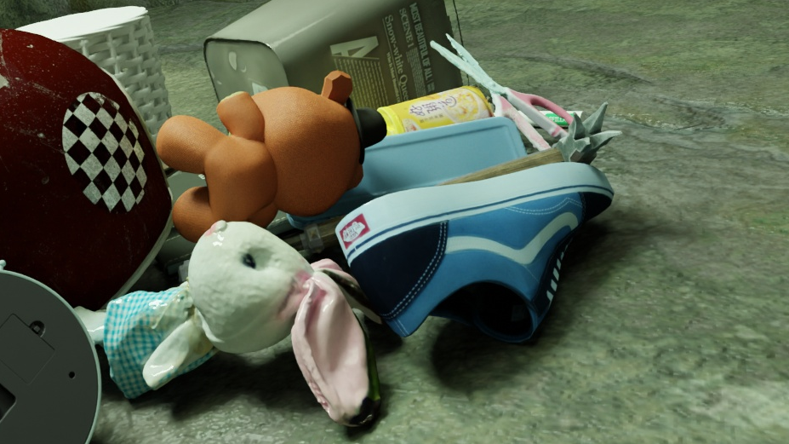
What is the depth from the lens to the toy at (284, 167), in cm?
58.1
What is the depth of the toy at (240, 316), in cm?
47.6
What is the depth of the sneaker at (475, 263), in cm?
50.0
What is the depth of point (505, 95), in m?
0.716
